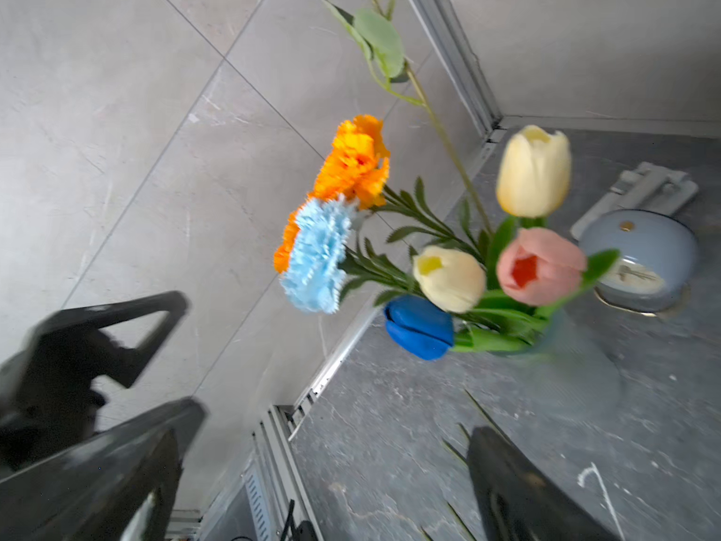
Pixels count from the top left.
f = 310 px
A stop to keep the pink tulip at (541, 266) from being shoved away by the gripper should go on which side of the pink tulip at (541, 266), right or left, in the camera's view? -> right
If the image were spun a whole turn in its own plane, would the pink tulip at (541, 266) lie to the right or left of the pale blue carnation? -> right
